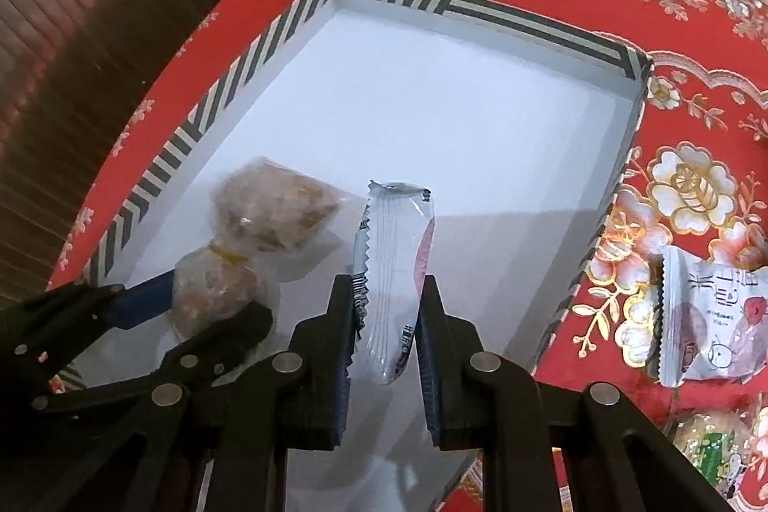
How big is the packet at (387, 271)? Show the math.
Actual size ≈ 5.5 cm
Opposite edges: (368, 379), (403, 183)
Size in the image = √((403 - 368)² + (379 - 183)²) = 199 px
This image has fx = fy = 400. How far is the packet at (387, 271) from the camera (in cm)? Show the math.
Depth = focal length × actual size / size in the image = 400 × 5.5 / 199 = 11.1 cm
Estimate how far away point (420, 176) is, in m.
0.201
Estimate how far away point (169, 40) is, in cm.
50.1
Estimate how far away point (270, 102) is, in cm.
25.1
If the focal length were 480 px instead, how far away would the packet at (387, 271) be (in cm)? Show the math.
Depth = focal length × actual size / size in the image = 480 × 5.5 / 199 = 13.3 cm
